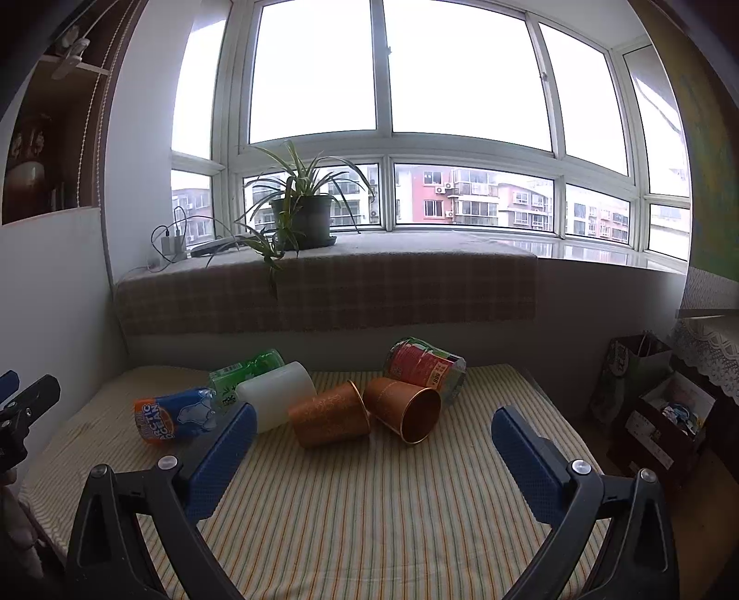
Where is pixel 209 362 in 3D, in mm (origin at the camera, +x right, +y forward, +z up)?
(-344, 531, -86)

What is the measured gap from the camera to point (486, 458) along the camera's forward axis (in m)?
0.288

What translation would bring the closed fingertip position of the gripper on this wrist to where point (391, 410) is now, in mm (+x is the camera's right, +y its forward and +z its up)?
(22, 184, -64)

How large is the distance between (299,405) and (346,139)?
1128mm

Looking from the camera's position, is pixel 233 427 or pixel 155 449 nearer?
pixel 233 427

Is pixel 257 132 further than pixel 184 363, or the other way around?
pixel 257 132

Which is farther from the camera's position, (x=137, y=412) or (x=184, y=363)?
(x=184, y=363)

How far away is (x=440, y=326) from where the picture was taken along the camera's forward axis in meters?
0.516

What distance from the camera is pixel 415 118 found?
1032 millimetres

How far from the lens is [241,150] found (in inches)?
39.42

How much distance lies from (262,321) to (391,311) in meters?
0.240

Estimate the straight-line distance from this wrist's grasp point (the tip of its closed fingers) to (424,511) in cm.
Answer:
18.7

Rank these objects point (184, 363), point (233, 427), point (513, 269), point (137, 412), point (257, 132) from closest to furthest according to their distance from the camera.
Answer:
1. point (233, 427)
2. point (137, 412)
3. point (513, 269)
4. point (184, 363)
5. point (257, 132)

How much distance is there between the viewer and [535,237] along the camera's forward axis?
117.8cm

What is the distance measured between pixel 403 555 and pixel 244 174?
4.474 feet

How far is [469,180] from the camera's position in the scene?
1.137 meters

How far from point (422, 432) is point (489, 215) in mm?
1184

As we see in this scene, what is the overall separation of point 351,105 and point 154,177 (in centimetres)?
86.9

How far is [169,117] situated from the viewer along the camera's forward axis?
1.793 ft

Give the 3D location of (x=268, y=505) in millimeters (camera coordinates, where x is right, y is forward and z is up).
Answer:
(-106, 234, -189)

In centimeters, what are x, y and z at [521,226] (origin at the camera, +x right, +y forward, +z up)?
(73.9, 121.7, 47.0)

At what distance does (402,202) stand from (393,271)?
83.4 centimetres

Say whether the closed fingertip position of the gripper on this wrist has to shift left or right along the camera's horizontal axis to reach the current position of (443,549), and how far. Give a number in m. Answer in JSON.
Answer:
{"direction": "right", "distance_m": 0.063}

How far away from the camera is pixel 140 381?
1.417 ft

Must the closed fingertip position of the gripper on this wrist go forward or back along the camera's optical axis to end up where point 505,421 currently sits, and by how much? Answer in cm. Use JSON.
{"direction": "back", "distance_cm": 3.6}

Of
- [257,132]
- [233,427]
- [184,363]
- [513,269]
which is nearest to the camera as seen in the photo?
[233,427]

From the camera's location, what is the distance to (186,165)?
74.8cm
